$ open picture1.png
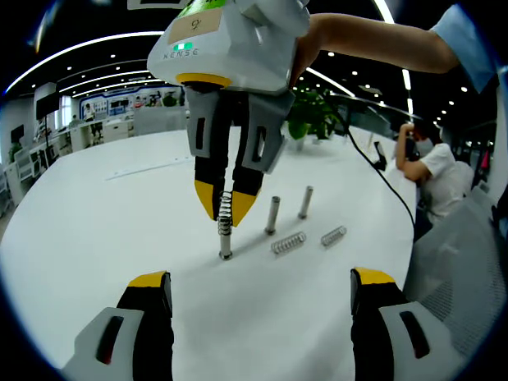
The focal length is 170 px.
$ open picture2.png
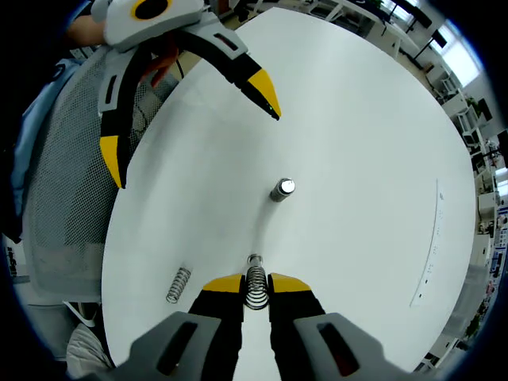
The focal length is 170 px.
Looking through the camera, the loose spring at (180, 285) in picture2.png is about 6.6in away.
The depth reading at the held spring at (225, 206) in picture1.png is 6.9in.
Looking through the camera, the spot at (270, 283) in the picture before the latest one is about 7.1in away.
